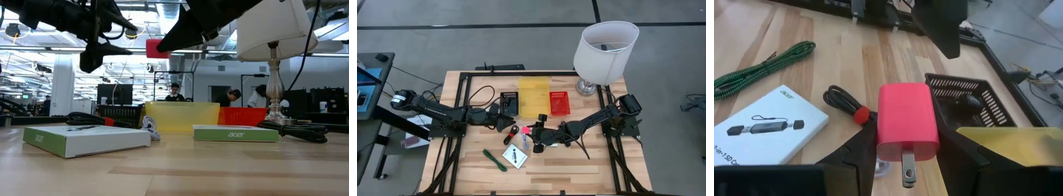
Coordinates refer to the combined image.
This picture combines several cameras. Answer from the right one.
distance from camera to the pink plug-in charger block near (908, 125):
3.5 inches.
